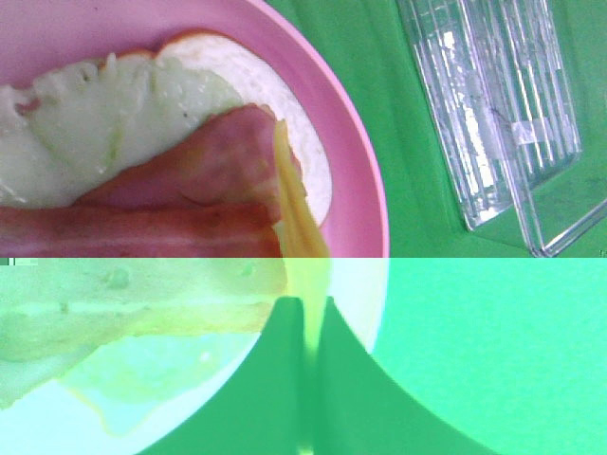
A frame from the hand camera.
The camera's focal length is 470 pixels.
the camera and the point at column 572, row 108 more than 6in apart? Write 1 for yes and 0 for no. 1
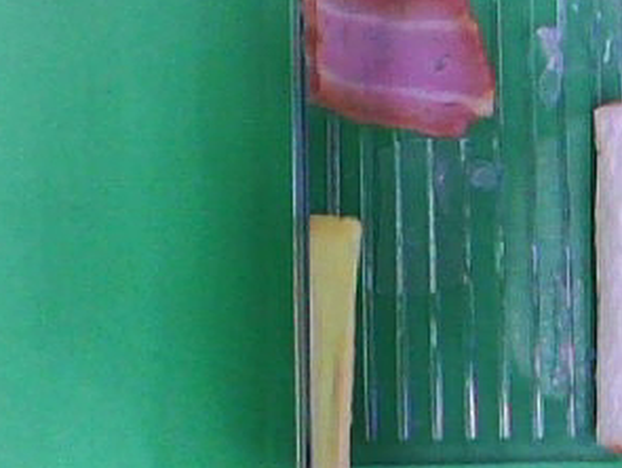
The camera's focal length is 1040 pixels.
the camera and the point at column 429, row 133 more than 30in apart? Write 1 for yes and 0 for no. 0
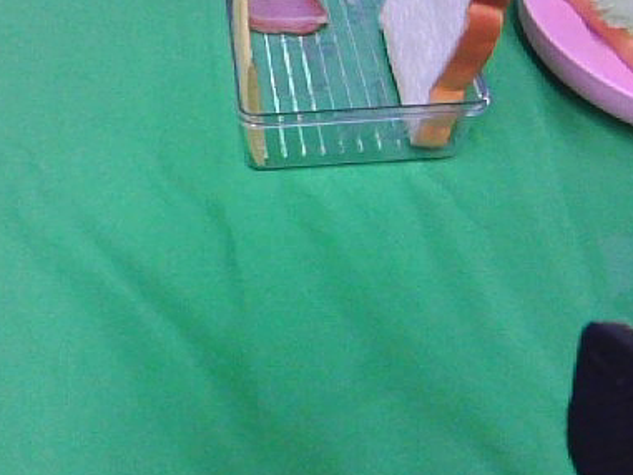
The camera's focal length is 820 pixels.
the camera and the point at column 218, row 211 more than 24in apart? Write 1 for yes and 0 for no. 0
